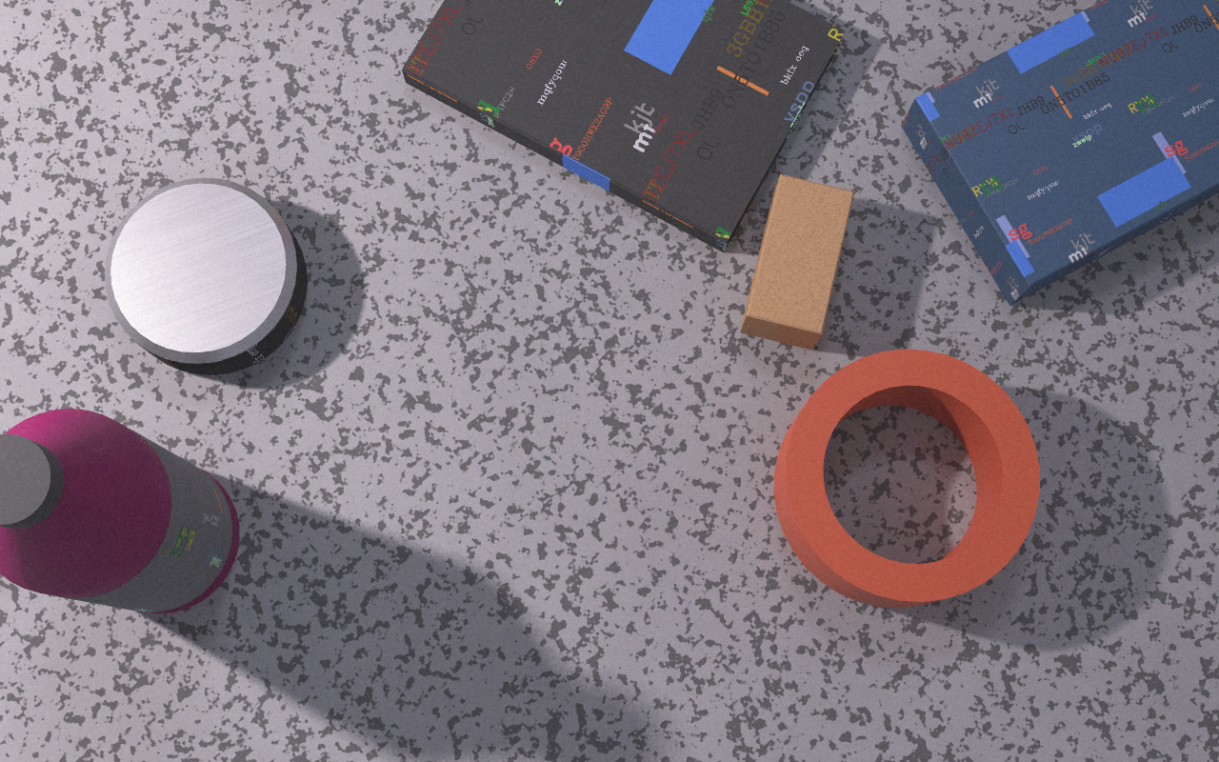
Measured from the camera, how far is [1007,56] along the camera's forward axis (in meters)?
0.728

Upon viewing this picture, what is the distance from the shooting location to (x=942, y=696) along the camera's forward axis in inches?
27.93

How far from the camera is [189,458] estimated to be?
28.65 inches

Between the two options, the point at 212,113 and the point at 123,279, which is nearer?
the point at 123,279

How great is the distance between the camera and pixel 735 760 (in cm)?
70.4

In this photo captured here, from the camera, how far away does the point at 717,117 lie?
0.743 m

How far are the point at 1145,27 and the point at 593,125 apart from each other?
0.254 metres

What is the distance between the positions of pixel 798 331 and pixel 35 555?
33.2cm

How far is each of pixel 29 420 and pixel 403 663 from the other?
20.4 cm

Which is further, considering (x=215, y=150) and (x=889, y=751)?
(x=215, y=150)

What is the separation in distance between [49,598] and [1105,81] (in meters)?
0.526

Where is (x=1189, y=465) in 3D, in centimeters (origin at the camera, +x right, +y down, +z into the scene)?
(26.3, 3.8, 73.0)

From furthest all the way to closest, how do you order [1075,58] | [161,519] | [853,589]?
[1075,58] > [853,589] > [161,519]

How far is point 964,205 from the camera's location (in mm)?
733

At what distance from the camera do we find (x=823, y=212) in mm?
716

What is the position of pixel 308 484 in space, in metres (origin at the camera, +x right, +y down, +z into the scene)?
(-0.136, 0.047, 0.726)

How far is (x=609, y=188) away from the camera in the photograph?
2.454 ft

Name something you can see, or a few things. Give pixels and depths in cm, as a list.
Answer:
- can [206,276]: 70.8 cm
- bottle [109,515]: 56.8 cm
